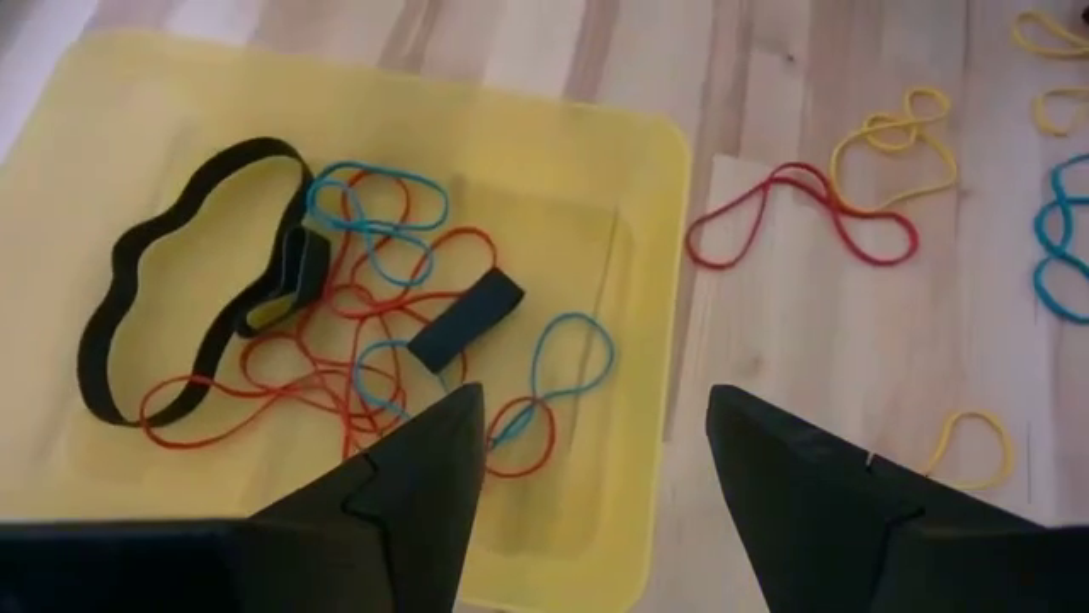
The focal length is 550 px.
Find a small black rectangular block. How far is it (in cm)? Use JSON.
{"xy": [467, 319], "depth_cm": 24.2}
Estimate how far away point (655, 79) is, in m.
0.31
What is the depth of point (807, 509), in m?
0.07
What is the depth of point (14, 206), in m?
0.27
